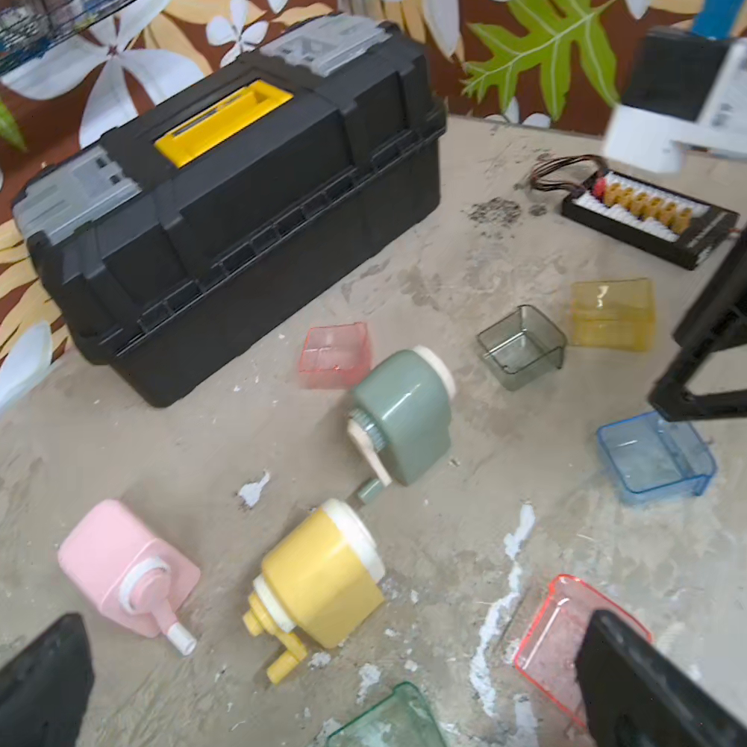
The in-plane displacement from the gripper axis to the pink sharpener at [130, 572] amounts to 137mm to the left and 176mm down.
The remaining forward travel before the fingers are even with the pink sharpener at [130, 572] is 169mm.
